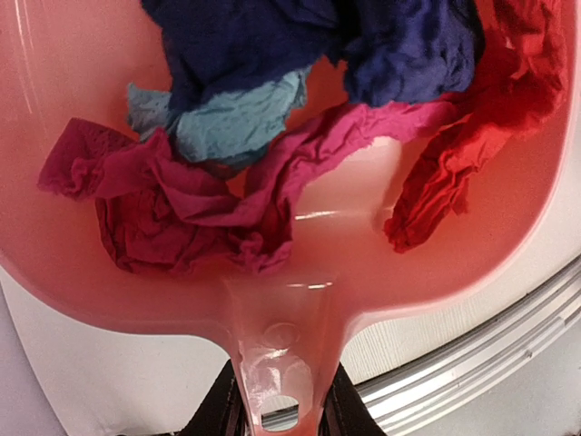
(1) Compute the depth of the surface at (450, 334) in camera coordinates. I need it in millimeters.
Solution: 322 millimeters
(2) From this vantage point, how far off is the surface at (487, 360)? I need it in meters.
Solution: 0.309 meters
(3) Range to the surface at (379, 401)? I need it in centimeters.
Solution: 30.7 centimeters
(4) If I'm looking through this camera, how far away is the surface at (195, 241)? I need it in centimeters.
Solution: 6.6 centimeters
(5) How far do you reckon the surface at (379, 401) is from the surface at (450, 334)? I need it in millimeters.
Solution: 119 millimeters
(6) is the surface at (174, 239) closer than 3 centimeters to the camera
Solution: no
